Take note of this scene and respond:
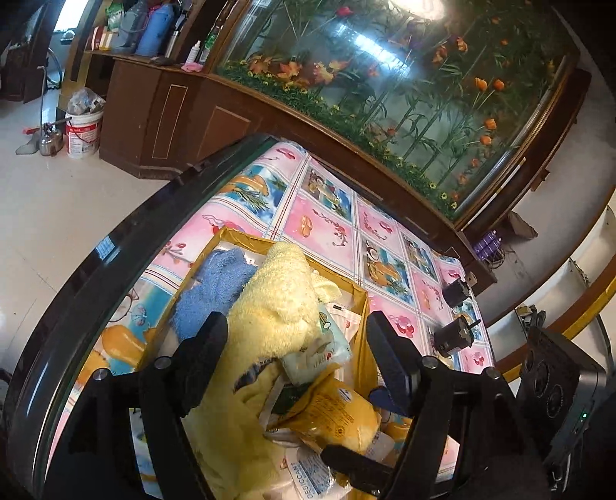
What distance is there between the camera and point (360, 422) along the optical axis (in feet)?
0.405

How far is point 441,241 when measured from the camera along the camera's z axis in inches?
54.93

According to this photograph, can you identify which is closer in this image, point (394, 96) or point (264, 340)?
point (264, 340)

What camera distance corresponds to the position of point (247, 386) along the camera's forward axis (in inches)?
5.87

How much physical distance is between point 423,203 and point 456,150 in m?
0.417

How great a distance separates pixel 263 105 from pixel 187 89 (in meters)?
0.440

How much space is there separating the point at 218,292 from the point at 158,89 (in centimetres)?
131.0

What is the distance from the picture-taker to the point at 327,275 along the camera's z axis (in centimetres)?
26.3

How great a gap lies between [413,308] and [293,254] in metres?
0.319

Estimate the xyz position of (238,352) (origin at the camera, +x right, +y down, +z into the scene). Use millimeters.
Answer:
(-33, 58, 126)

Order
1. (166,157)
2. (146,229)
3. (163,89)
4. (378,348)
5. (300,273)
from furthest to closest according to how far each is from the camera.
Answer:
(166,157) → (163,89) → (146,229) → (300,273) → (378,348)

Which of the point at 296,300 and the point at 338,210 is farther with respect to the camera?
the point at 338,210

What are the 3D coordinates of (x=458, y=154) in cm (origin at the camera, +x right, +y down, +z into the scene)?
(99.4, -60.0, 111.8)

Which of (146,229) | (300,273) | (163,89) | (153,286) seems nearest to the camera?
(300,273)

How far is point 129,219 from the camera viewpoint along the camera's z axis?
224 millimetres

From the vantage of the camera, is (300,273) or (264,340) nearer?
(264,340)

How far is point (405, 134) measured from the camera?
112.1 cm

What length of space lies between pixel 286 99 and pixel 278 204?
0.984m

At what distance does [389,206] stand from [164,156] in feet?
4.618

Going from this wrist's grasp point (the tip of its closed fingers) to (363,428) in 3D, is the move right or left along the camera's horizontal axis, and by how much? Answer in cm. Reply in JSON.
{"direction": "right", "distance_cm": 4.5}

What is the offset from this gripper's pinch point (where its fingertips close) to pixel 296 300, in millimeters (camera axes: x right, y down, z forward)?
(0, -5, 15)

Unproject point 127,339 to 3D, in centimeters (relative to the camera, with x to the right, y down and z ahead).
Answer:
(-13.4, 6.9, 14.4)

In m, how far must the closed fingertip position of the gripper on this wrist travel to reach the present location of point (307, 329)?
0.023

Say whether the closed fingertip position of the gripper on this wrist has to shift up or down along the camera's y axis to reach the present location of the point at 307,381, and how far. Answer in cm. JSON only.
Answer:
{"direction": "down", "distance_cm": 5.7}

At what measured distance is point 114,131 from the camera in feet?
3.300

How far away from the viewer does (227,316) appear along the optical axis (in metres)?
0.142

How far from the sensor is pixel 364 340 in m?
0.231
